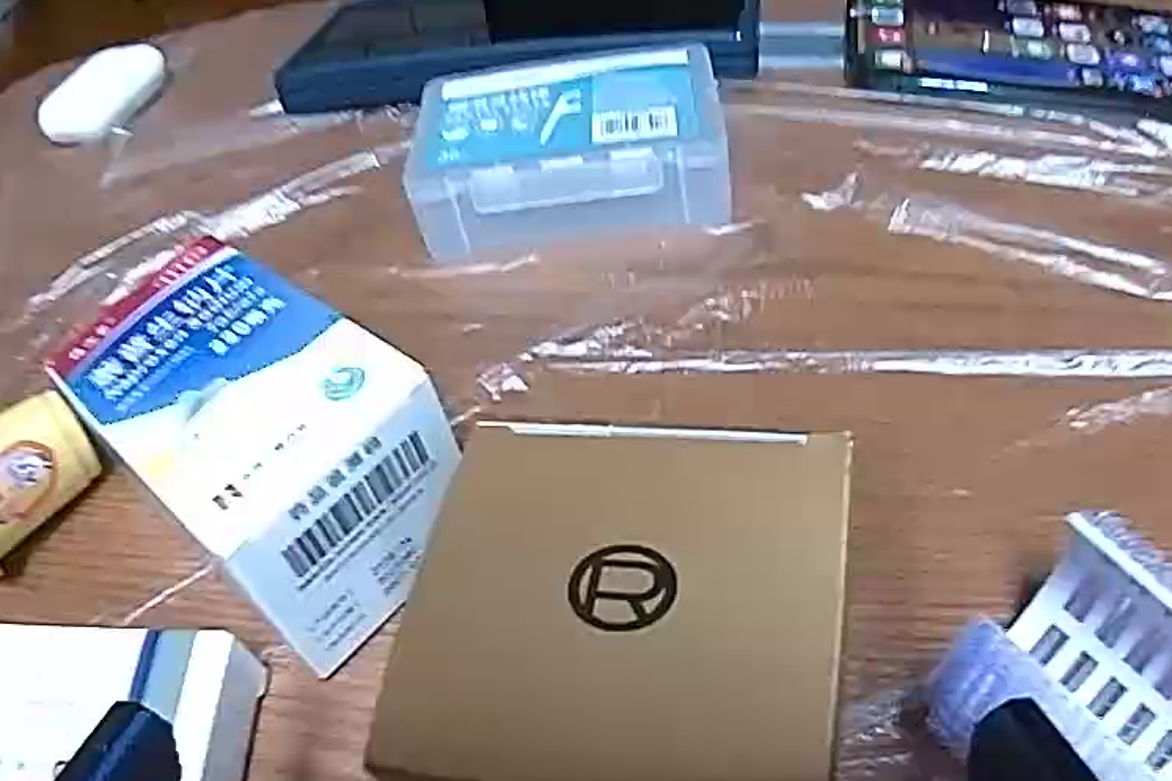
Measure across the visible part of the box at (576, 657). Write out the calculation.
True size: about 5.7 cm
Opposite edges: (394, 645), (836, 676)
Size in pixels = sqrt((836 - 394)^2 + (676 - 645)^2) = 443 px
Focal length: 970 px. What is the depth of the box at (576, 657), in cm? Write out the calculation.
Distance from the camera = focal length * true size / size in pixels = 970 * 5.7 / 443 = 12.5 cm
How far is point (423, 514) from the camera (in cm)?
17.2
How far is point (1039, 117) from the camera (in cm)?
24.5
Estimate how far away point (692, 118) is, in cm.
22.7
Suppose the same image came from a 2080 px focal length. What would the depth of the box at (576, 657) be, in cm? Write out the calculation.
Distance from the camera = focal length * true size / size in pixels = 2080 * 5.7 / 443 = 26.8 cm
